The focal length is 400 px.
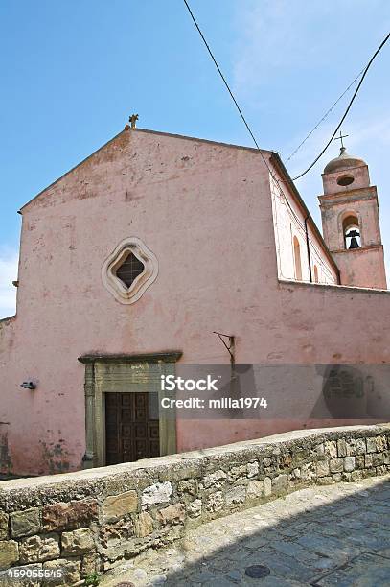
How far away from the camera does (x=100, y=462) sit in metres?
7.99

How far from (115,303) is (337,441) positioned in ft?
18.0

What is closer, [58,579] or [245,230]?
[58,579]

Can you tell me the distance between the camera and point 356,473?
461 cm

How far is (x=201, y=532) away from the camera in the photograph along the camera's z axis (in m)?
3.21

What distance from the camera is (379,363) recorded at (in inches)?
244

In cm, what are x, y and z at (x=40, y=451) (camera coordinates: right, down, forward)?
(-332, 340, 856)

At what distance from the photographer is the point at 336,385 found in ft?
21.1

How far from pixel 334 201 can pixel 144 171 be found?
37.8ft

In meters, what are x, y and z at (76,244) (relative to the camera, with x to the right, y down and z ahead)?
(-2.78, -1.15, 9.30)

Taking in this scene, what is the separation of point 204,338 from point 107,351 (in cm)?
222

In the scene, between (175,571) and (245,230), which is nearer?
(175,571)

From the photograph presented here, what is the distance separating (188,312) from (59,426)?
146 inches

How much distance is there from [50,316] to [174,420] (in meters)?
3.84

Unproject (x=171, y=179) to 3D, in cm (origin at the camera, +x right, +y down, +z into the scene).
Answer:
(-52, -245, 857)

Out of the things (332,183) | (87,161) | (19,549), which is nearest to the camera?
(19,549)

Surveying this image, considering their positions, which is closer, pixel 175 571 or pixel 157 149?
pixel 175 571

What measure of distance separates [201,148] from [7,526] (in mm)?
7617

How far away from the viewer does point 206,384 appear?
24.2 feet

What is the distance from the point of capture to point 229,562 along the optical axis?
280 centimetres

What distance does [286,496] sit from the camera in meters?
3.98

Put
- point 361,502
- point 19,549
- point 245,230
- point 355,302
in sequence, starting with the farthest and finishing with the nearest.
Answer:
point 245,230 → point 355,302 → point 361,502 → point 19,549

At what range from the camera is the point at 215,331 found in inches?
295
